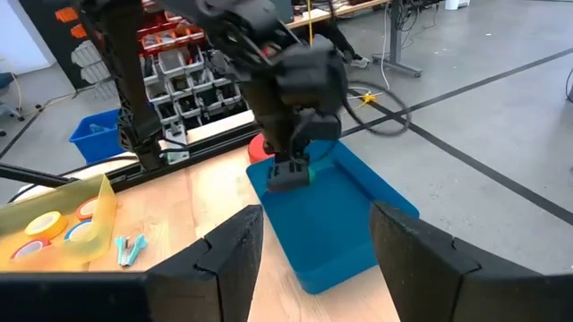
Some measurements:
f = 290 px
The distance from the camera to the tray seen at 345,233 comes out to 0.5 meters.
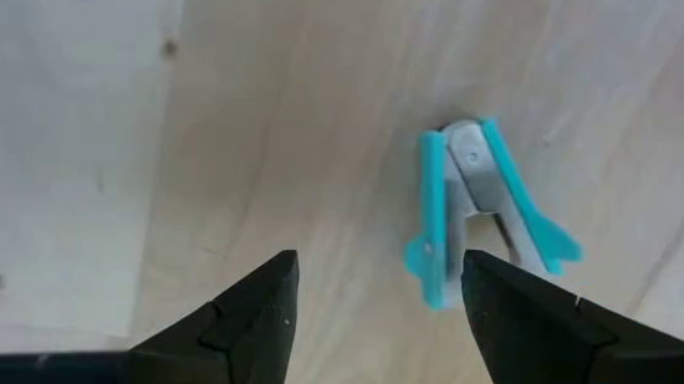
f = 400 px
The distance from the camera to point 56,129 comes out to 0.1 meters.
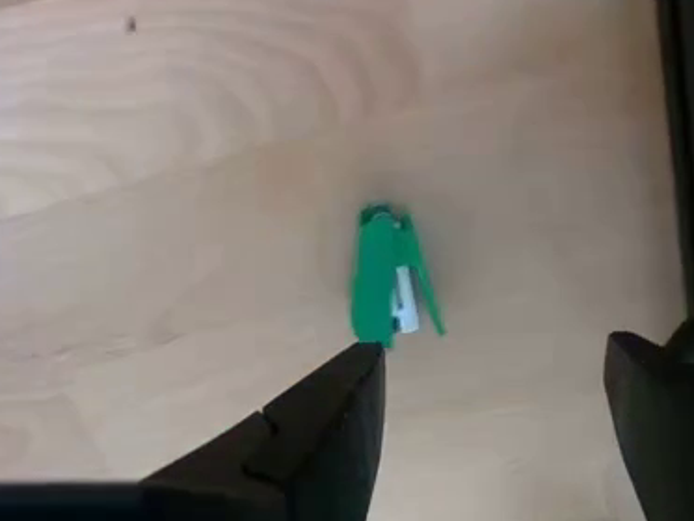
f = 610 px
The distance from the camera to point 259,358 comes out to 0.2 meters.
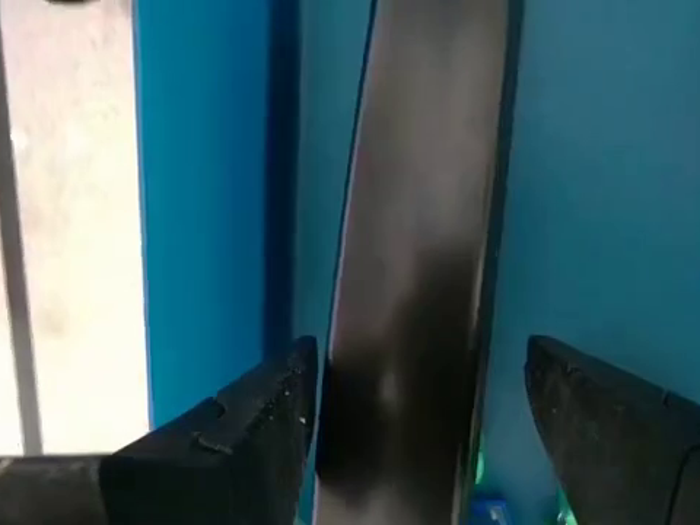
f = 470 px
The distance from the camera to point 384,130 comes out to 0.1 meters.
